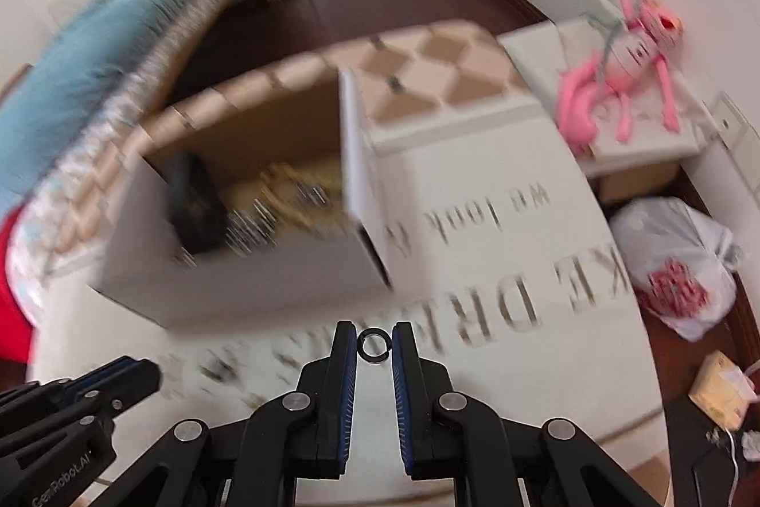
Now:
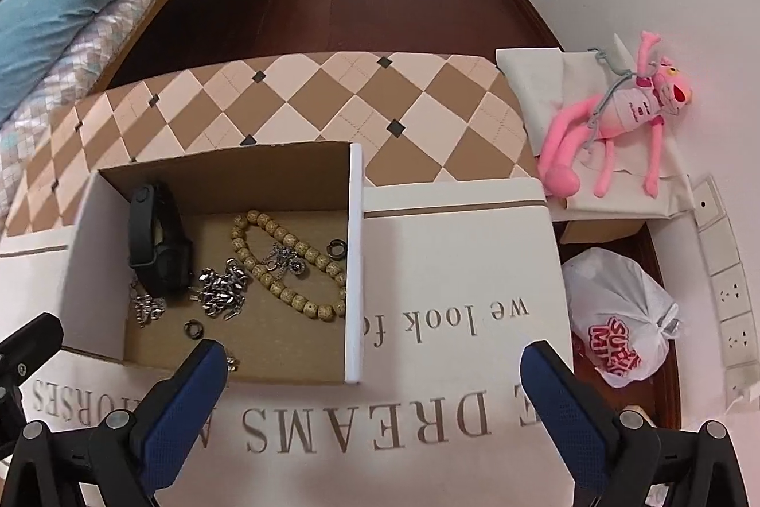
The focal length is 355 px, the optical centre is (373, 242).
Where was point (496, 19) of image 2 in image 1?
[494, 20]
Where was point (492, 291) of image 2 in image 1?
[507, 183]
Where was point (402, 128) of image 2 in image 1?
[400, 86]
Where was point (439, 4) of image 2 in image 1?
[437, 19]
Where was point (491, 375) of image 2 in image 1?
[527, 262]
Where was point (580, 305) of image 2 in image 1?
[634, 254]
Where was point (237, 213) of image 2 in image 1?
[261, 169]
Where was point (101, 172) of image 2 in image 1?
[142, 156]
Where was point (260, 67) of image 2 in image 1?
[272, 73]
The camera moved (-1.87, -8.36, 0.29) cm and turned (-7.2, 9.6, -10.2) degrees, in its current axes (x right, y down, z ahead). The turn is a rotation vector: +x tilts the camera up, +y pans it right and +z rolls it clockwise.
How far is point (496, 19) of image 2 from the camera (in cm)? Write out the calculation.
In image 1: (494, 20)
Lens distortion: too large to triangulate
Depth ≈ 108.1 cm
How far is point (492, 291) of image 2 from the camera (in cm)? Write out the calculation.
In image 1: (507, 183)
Lens distortion: too large to triangulate
Depth ≈ 22.2 cm
